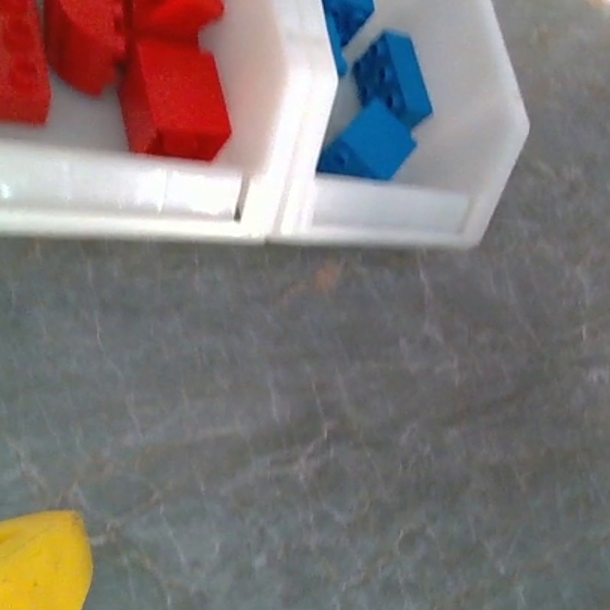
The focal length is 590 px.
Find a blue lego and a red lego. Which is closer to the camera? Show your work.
Blue lego: at (370, 150), depth ≈ 27.7 cm
Red lego: at (171, 95), depth ≈ 22.5 cm
Compare the depths: 22.5 < 27.7
Answer: red lego
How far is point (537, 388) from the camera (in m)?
0.347
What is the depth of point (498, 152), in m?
0.283
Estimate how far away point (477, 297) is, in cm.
34.1
